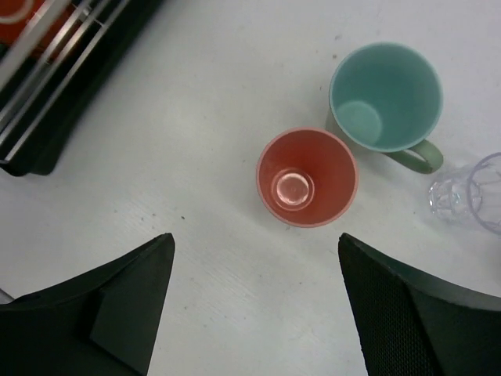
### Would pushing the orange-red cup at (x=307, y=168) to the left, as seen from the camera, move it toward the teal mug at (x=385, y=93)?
no

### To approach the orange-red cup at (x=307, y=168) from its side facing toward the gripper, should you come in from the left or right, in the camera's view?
left

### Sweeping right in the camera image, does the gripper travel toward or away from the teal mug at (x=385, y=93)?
toward

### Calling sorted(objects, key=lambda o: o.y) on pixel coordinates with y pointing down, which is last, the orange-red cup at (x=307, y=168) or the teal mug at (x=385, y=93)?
the orange-red cup

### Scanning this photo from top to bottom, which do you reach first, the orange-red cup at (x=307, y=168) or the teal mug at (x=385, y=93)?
the teal mug

